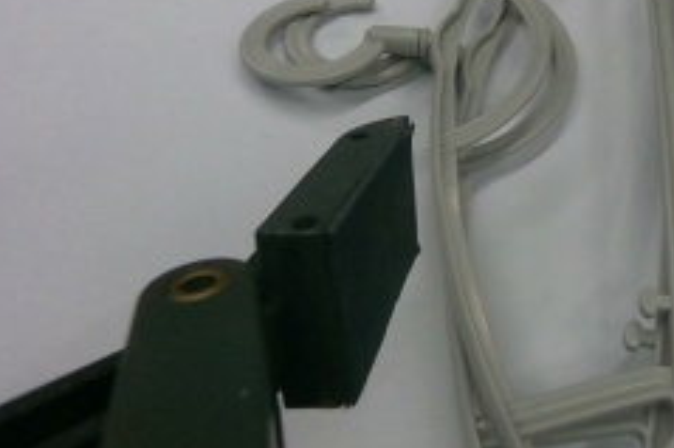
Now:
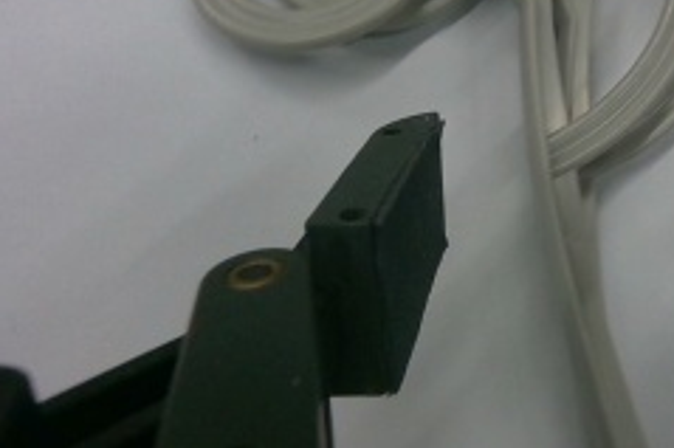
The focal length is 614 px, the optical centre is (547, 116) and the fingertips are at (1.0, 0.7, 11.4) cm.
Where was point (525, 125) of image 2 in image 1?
[431, 139]
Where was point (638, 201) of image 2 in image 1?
[499, 188]
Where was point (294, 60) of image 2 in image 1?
[295, 99]
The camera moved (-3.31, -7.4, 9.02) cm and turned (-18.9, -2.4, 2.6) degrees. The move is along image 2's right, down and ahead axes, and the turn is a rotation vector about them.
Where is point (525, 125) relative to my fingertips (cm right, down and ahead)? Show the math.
In image 1: (431, 139)
Lens distortion: small
Without the rotation = (431, 139) rotated by (18.9, 2.4, -2.6) degrees = (450, -63)
Disparity in y = -63 − 125 = -188 px
Pixels from centre = -63 − 116 = -179 px
Depth = (focal length × move down − pixels from centre × move ahead) / disparity = (614 × (-7.4) − (-179) × 9.02) / (-188) = (-4543.6 − (-1614.58)) / (-188) = -2929.02 / (-188) = 15.6 cm
Right of the camera = (x − centre x) × depth / focal length = (525 − 547) × 15.6 / 614 = -0.6 cm
Down from the camera = (y − centre y) × depth / focal length = (125 − 116) × 15.6 / 614 = 0.2 cm
Offset = (right, down, depth) − fingertips = (-0.6, 0.2, 15.6) − (1.0, 0.7, 11.4) = (-1.6, -0.5, 4.2) cm
If I closed now, would that point be between the fingertips? no
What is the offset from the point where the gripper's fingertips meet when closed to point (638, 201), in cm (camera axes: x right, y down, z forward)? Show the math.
In image 1: (499, 188)
Lens distortion: small
Without the rotation = (499, 188) rotated by (18.9, 2.4, -2.6) degrees = (523, -15)
Disparity in y = -15 − 201 = -216 px
Pixels from centre = -15 − 116 = -131 px
Depth = (focal length × move down − pixels from centre × move ahead) / disparity = (614 × (-7.4) − (-131) × 9.02) / (-216) = (-4543.6 − (-1181.62)) / (-216) = -3361.98 / (-216) = 15.6 cm
Right of the camera = (x − centre x) × depth / focal length = (638 − 547) × 15.6 / 614 = 2.3 cm
Down from the camera = (y − centre y) × depth / focal length = (201 − 116) × 15.6 / 614 = 2.2 cm
Offset = (right, down, depth) − fingertips = (2.3, 2.2, 15.6) − (1.0, 0.7, 11.4) = (1.3, 1.5, 4.2) cm
If I closed now, would that point be between the fingertips? no
